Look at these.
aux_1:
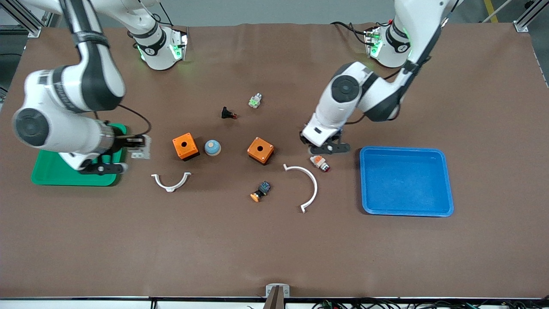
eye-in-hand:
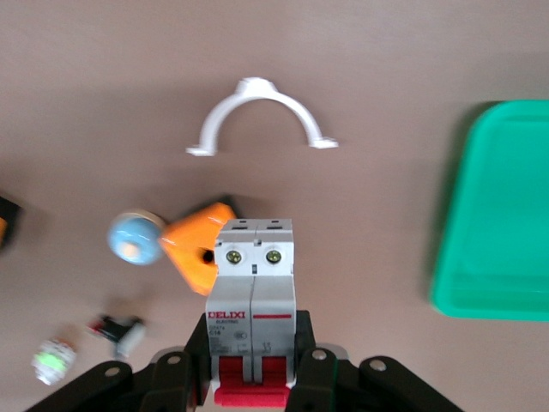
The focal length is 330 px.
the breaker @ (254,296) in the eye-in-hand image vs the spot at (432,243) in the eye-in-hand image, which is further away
The spot at (432,243) in the eye-in-hand image.
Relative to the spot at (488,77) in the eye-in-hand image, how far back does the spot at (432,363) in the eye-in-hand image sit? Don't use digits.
Sixteen centimetres.
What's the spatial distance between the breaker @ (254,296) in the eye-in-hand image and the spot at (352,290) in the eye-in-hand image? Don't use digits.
Thirty-three centimetres.
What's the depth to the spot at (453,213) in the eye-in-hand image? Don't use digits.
Thirty-six centimetres.
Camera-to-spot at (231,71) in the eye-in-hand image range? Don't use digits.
Thirty-four centimetres.
